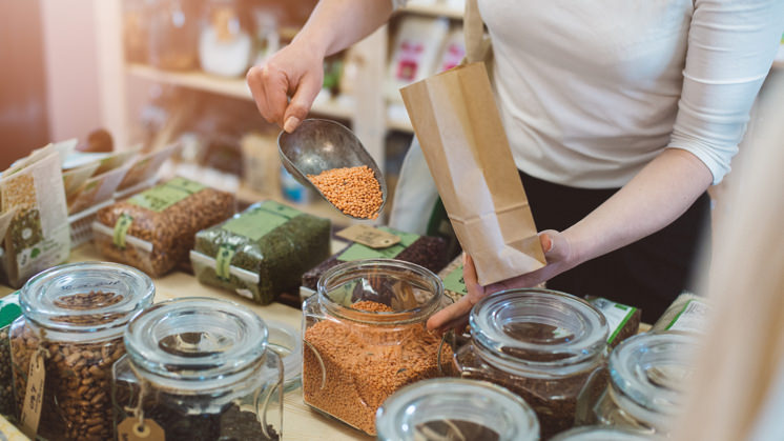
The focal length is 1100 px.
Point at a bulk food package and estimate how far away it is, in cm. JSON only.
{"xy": [397, 251], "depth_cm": 137.0}
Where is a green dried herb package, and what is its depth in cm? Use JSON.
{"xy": [261, 251], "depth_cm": 134.9}
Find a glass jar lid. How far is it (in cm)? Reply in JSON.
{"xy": [196, 343], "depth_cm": 101.2}
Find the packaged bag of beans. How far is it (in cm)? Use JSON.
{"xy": [160, 224], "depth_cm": 141.2}
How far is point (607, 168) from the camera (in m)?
1.41
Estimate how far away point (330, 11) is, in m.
1.43
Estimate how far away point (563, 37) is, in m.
1.30
